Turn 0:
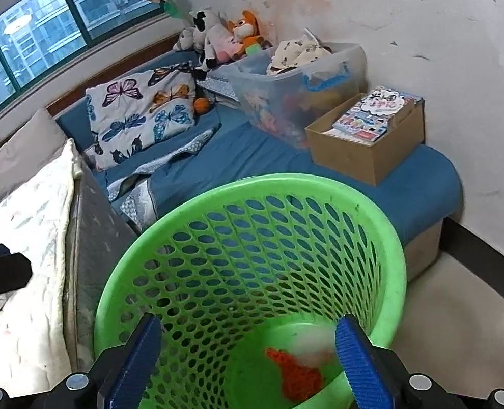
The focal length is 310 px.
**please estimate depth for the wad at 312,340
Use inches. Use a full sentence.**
The distance between the camera and the wad at 312,340 comes out to 16.2 in.

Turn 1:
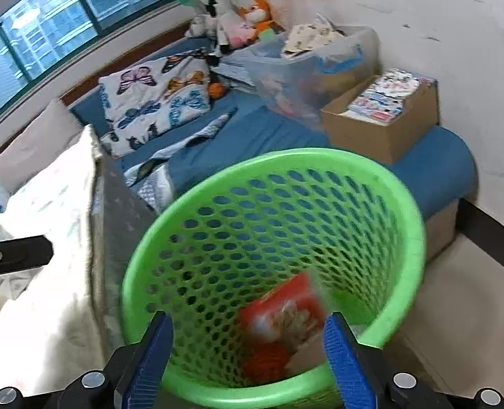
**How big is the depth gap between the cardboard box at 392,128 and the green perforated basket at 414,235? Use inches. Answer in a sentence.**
Measured from the camera, the cardboard box at 392,128 sits behind the green perforated basket at 414,235 by 17.4 in.

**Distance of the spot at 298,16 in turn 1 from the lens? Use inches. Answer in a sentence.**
The scene depth at the spot at 298,16 in turn 1 is 41.8 in.

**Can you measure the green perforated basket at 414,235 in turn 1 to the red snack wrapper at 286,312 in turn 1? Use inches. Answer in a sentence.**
The green perforated basket at 414,235 in turn 1 and the red snack wrapper at 286,312 in turn 1 are 7.9 in apart.

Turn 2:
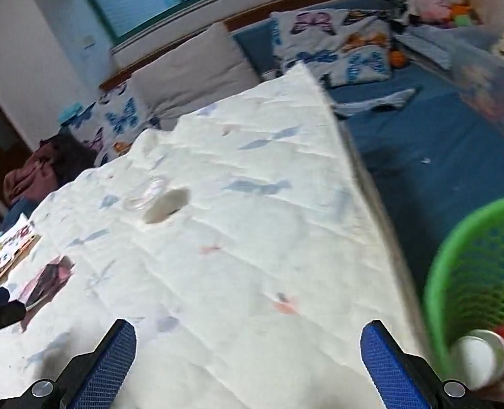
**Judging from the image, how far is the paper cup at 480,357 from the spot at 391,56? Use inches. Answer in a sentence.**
A straight line from the paper cup at 480,357 to the spot at 391,56 would be 56.0 in long.

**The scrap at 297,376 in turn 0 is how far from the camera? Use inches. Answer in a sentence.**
Relative to the camera, the scrap at 297,376 in turn 0 sits at a depth of 14.1 in.

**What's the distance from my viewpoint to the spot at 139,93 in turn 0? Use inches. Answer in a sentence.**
Along the camera's viewing axis, the spot at 139,93 in turn 0 is 58.1 in out.

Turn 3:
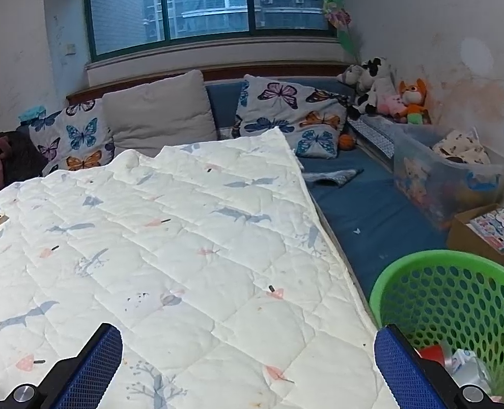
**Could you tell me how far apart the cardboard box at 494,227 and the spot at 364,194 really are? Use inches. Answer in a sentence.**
From the cardboard box at 494,227 to the spot at 364,194 it is 20.0 in.

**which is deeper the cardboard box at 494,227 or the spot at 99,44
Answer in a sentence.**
Between the cardboard box at 494,227 and the spot at 99,44, the one lying at greater depth is the spot at 99,44.

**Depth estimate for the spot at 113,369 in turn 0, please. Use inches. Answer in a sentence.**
Looking through the camera, the spot at 113,369 in turn 0 is about 3.0 in away.

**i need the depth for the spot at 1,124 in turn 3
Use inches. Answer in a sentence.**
The range from the camera to the spot at 1,124 in turn 3 is 67.4 in.

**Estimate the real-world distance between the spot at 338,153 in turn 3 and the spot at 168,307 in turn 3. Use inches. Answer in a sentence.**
The spot at 338,153 in turn 3 and the spot at 168,307 in turn 3 sit about 55.9 in from each other.

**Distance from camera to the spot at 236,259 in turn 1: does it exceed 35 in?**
No

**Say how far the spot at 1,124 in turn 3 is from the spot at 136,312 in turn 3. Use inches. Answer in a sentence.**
A string stretched from the spot at 1,124 in turn 3 to the spot at 136,312 in turn 3 would measure 92.8 in.

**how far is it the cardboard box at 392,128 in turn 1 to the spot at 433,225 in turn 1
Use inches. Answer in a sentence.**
The actual distance between the cardboard box at 392,128 in turn 1 and the spot at 433,225 in turn 1 is close to 11.0 in.

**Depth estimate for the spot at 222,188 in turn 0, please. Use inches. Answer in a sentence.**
The spot at 222,188 in turn 0 lies at roughly 13.7 in from the camera.

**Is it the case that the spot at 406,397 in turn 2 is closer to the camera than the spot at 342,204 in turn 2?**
Yes

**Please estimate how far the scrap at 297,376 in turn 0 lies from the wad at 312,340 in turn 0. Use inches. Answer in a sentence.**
The actual distance between the scrap at 297,376 in turn 0 and the wad at 312,340 in turn 0 is close to 2.6 in.

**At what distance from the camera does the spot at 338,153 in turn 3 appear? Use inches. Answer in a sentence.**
Measured from the camera, the spot at 338,153 in turn 3 is 61.4 in away.

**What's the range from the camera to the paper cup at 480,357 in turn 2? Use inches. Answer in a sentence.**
Measured from the camera, the paper cup at 480,357 in turn 2 is 7.9 in away.

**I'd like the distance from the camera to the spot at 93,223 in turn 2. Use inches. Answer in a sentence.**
The distance from the camera to the spot at 93,223 in turn 2 is 18.6 in.

